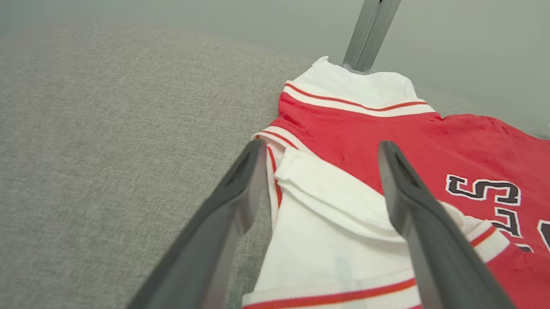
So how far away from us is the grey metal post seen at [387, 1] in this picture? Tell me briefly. Depth: 54.6 cm.
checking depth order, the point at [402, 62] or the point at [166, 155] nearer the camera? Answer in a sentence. The point at [166, 155] is nearer the lens.
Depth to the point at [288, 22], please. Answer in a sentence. The point at [288, 22] sits about 60.7 cm away.
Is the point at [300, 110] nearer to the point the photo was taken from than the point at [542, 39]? Yes
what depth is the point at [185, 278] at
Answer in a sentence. That's 6.6 cm.
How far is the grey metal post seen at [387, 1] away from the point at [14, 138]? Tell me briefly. Around 62.0 cm, point to point.
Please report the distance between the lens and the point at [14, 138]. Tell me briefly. Somewhere near 18.9 cm.
